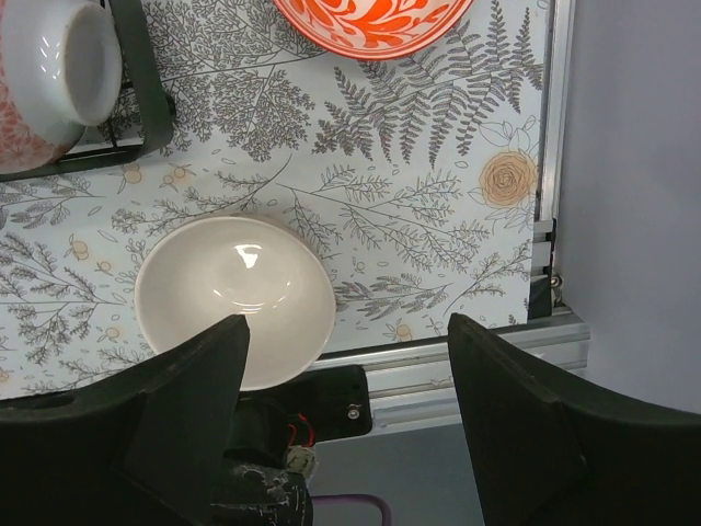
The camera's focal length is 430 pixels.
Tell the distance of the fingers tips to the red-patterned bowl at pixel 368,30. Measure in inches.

approx 6.7in

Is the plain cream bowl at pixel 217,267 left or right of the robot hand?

Confirmed: left.

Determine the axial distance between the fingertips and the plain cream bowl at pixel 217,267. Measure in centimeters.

Around 11.6cm forward.

